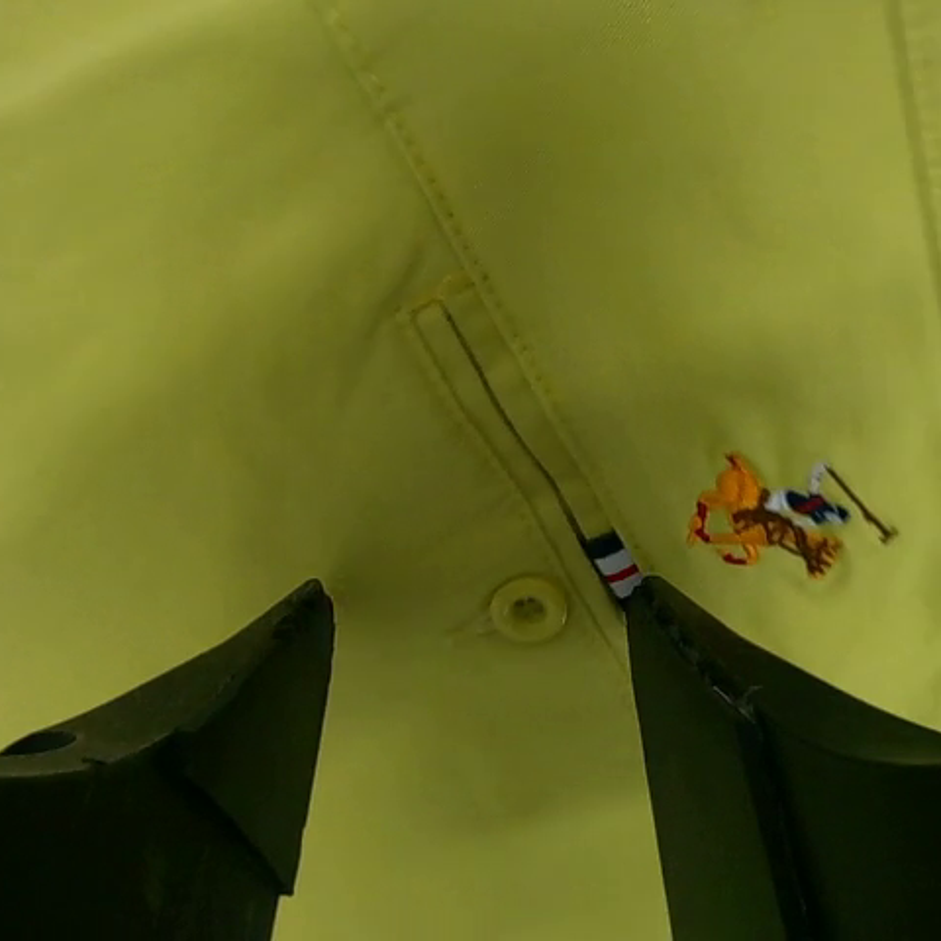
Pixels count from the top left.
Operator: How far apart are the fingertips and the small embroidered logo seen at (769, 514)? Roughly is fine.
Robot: approx 6 cm
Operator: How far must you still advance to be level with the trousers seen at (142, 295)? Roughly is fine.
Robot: Something like 3 cm.
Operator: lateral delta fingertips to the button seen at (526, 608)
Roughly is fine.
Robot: Around 1 cm to the right.
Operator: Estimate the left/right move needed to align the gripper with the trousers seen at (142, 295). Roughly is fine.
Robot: Estimate: 6 cm to the left.
